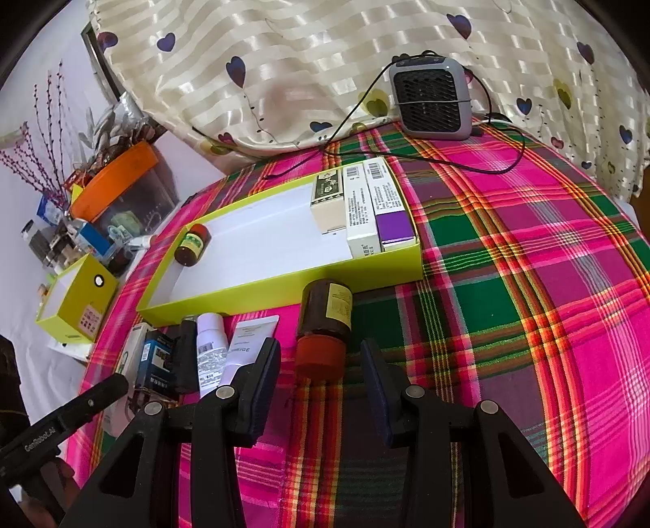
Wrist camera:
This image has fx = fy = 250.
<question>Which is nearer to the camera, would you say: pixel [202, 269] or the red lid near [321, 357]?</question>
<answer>the red lid near [321, 357]</answer>
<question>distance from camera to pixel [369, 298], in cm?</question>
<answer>about 16.9 centimetres</answer>
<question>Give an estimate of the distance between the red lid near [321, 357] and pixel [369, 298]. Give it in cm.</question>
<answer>about 6.3 centimetres</answer>
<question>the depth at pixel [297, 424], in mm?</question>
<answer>about 128 millimetres</answer>
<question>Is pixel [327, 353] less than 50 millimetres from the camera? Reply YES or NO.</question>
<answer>NO</answer>
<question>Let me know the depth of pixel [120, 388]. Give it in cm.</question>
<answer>about 12.9 centimetres</answer>
